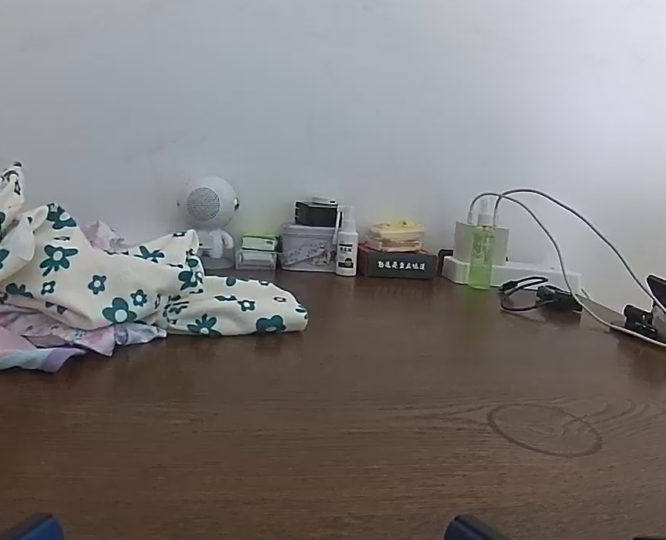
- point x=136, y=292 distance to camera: 426 millimetres
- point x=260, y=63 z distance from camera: 835 millimetres
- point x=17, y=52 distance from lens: 763 millimetres
